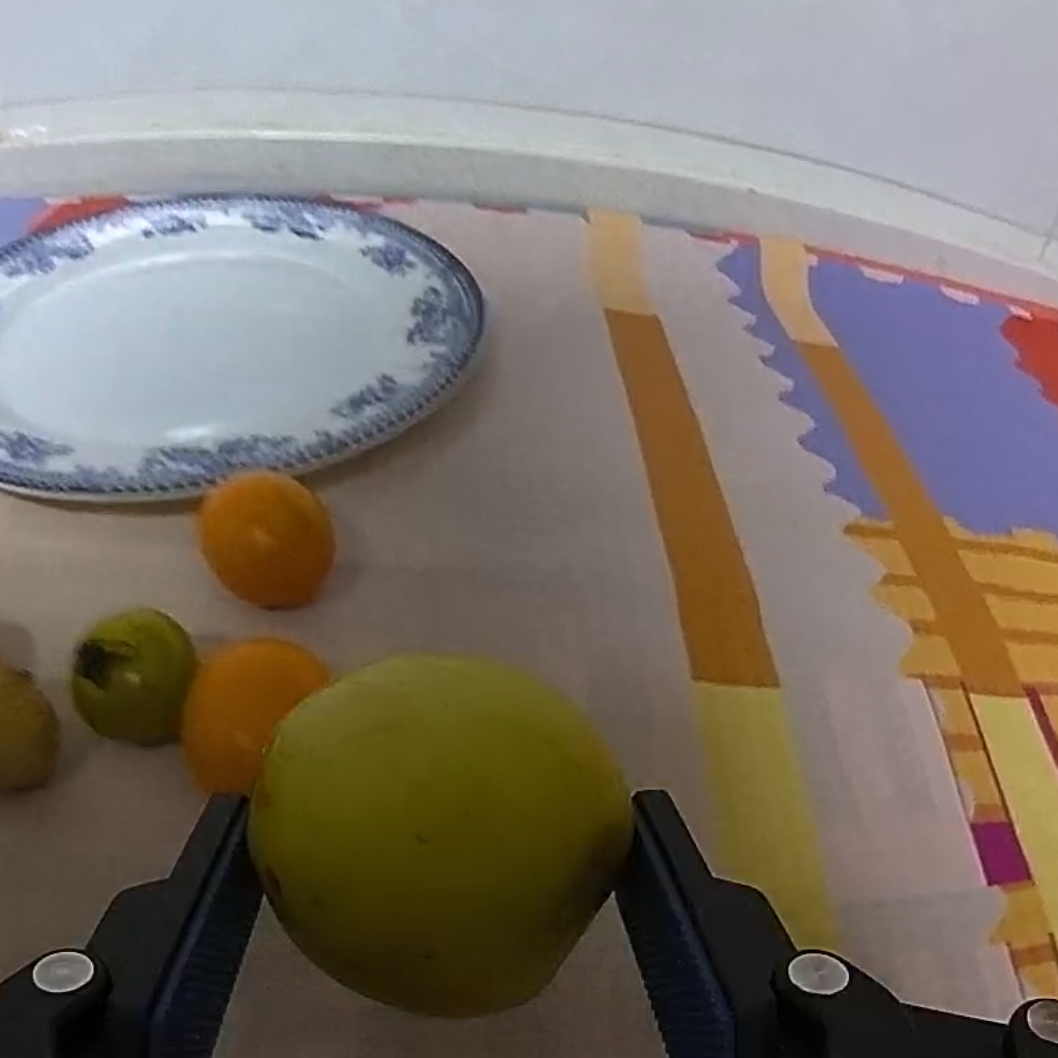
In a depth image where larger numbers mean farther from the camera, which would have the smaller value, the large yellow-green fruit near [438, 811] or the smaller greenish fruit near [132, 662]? the large yellow-green fruit
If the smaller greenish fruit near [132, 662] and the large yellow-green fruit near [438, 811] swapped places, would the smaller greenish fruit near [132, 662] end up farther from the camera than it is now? no
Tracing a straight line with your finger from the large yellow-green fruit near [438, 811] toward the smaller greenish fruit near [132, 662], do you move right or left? left
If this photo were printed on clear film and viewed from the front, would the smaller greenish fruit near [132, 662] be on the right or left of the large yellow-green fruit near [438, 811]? left
